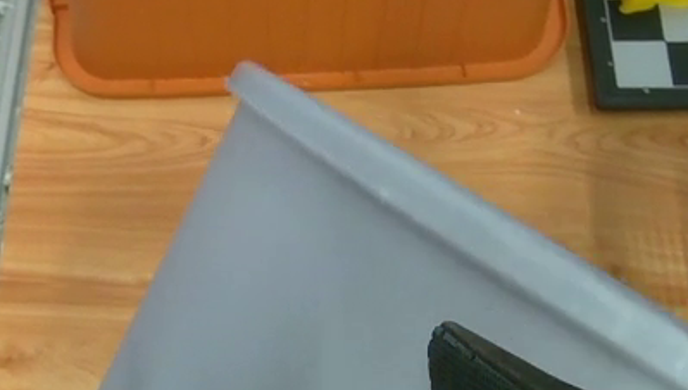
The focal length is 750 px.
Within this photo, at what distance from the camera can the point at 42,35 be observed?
0.553m

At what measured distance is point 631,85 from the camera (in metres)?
0.550

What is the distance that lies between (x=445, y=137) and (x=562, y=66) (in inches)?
4.05

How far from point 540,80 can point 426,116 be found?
87mm

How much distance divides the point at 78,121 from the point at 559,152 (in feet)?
1.121

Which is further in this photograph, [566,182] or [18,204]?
[566,182]

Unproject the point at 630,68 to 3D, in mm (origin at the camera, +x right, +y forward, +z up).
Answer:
(190, 556, 85)

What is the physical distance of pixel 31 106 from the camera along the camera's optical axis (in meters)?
0.531

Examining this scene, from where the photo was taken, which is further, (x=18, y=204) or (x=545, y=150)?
(x=545, y=150)

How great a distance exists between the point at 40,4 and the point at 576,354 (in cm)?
50.9

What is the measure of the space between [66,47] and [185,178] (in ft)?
0.467

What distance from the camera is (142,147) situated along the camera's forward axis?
1.725ft

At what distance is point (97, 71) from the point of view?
1.750 feet

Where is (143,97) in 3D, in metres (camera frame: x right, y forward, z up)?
(-0.149, 0.541, 0.072)

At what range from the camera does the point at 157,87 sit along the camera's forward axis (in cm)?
54.1

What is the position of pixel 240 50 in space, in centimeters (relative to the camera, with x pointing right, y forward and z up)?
(-7.5, 52.7, 10.1)

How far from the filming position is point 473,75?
563 millimetres

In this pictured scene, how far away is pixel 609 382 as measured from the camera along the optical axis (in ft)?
0.627

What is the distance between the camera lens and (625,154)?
1.813 ft

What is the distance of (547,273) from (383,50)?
1.214ft
